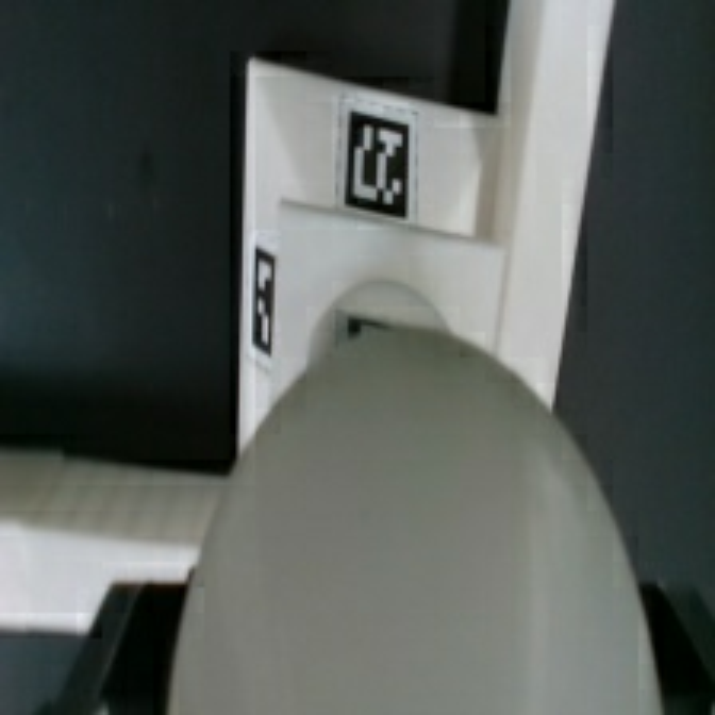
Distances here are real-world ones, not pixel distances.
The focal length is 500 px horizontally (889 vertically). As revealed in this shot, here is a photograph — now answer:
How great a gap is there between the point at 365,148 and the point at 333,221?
0.049 m

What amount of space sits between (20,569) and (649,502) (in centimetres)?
23.9

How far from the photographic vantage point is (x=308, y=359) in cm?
12.7

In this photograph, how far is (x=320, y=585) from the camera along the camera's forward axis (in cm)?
6.3

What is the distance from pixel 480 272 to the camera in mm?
127

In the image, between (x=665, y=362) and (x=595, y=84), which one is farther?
(x=665, y=362)

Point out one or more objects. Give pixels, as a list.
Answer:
- bulb (400, 512)

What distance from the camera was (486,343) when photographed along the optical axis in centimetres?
13.0

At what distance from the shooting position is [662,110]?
18.7 centimetres

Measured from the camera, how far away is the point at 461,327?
0.129 meters

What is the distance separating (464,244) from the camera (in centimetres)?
12.6

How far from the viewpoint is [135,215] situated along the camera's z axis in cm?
17.8

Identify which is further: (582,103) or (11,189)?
(11,189)

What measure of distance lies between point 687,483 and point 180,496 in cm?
20.7

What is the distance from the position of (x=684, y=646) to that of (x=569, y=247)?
0.306 ft

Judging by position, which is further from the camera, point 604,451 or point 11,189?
point 604,451

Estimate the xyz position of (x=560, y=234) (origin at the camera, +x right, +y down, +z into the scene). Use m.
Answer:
(0.063, -0.021, 0.161)

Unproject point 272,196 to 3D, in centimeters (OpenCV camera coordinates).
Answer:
(-3.0, -2.9, 16.7)
